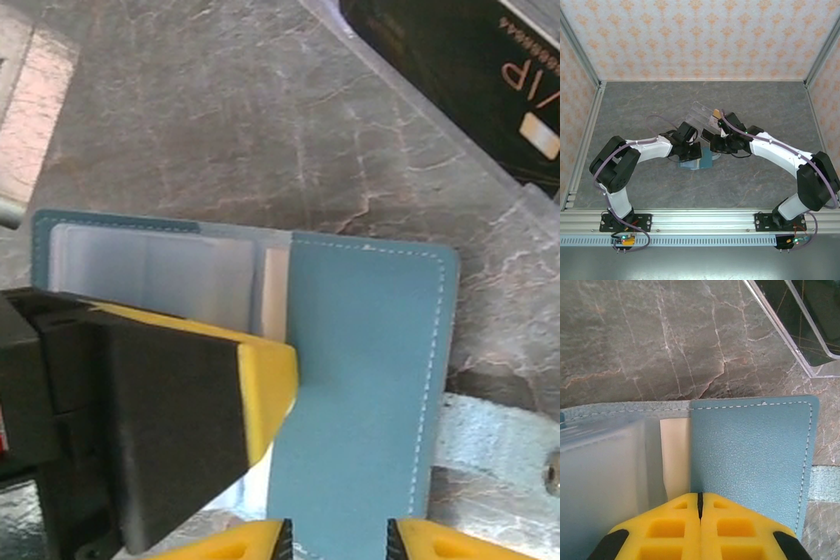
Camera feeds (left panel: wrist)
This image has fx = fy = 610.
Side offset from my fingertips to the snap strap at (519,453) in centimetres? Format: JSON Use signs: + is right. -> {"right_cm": 4.9}
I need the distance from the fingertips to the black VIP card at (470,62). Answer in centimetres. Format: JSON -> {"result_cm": 11.2}
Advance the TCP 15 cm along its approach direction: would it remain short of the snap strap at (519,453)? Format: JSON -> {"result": false}
